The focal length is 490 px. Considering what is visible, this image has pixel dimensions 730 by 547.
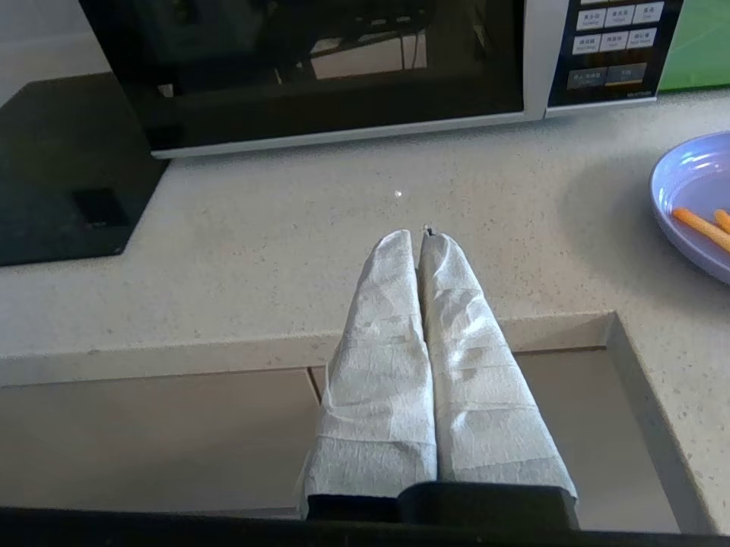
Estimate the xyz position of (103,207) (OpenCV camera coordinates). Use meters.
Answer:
(-0.230, -0.058, 0.429)

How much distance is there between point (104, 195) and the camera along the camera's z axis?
0.441 metres

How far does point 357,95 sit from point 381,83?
0.083ft

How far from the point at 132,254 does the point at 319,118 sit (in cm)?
21.2

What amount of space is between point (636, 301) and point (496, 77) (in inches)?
9.56

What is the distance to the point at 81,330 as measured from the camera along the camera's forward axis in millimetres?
342

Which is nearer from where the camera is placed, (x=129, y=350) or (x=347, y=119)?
(x=129, y=350)

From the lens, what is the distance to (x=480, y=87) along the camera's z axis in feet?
1.491

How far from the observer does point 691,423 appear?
0.854 ft

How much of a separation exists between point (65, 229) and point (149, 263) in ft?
0.313

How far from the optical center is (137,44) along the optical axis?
418 mm

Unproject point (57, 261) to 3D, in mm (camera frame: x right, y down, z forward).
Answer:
(-248, -9, 393)

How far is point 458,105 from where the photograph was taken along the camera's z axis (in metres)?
0.467

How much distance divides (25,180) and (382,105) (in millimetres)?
352

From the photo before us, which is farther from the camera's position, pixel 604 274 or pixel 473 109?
pixel 473 109

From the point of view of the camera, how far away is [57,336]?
342mm

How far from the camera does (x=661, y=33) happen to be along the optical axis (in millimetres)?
418

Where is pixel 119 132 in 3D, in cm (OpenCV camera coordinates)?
(-25.7, -14.8, 51.1)

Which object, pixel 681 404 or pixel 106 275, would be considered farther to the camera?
pixel 106 275

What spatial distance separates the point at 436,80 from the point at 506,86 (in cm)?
6.6

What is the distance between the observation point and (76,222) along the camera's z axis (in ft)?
1.372
